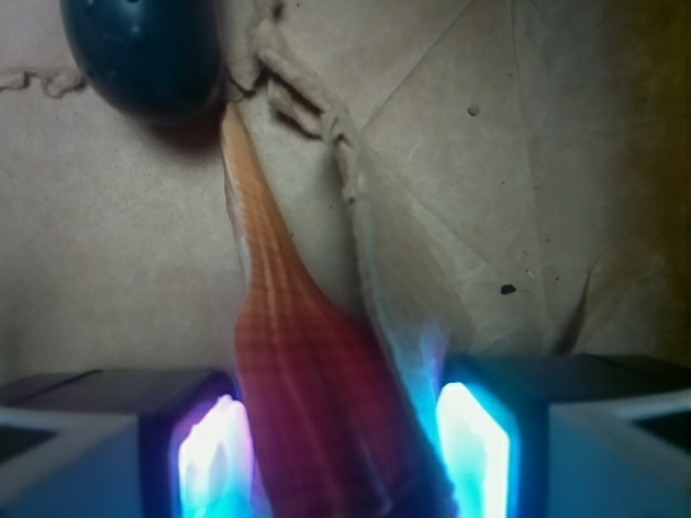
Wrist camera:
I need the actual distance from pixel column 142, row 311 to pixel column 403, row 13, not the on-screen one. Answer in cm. 7.5 cm
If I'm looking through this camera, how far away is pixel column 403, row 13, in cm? 7.1 cm
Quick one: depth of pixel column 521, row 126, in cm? 7.8 cm
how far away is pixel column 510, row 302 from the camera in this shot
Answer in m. 0.077 m
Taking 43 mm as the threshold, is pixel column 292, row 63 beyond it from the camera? Yes
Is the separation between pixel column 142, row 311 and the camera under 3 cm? No
